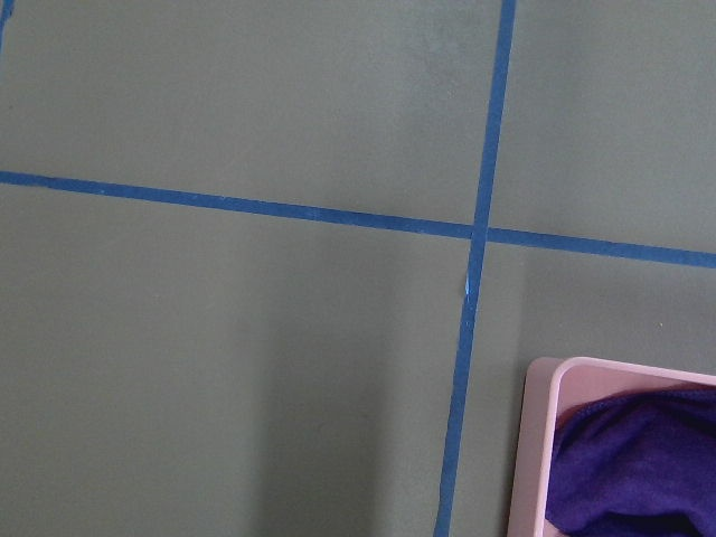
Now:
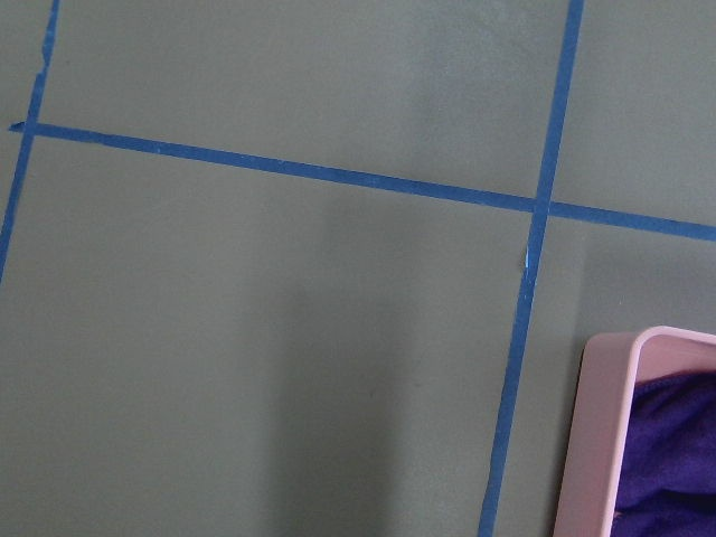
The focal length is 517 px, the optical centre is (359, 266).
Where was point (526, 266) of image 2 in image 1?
[467, 293]
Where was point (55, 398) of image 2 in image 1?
[8, 443]
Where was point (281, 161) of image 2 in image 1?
[223, 198]
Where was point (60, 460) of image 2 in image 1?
[15, 505]
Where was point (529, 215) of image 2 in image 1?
[467, 241]
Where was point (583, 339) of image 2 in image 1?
[525, 363]
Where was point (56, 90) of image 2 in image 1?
[0, 135]
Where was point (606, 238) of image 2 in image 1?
[544, 262]
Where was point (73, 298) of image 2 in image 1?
[22, 342]
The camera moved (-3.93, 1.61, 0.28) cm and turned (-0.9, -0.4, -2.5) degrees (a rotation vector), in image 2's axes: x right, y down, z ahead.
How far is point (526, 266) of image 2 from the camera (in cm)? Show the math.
In image 1: (467, 293)
Lens distortion: small
Without the rotation = (467, 293) rotated by (0.9, 0.4, 2.5) degrees = (470, 290)
Disparity in x = 470 - 526 = -56 px
Pixels from centre = 470 - 359 = 111 px
Depth = (focal length * move right - pixels from centre * move ahead) / disparity = (517 * (-3.93) - 111 * 0.28) / (-56) = (-2031.81 - 31.08) / (-56) = -2062.89 / (-56) = 36.8 cm
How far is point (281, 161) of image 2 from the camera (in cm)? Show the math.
In image 1: (223, 198)
Lens distortion: small
Without the rotation = (223, 198) rotated by (0.9, 0.4, 2.5) degrees = (230, 184)
Disparity in x = 230 - 281 = -51 px
Pixels from centre = 230 - 359 = -129 px
Depth = (focal length * move right - pixels from centre * move ahead) / disparity = (517 * (-3.93) - (-129) * 0.28) / (-51) = (-2031.81 - (-36.12)) / (-51) = -1995.69 / (-51) = 39.1 cm
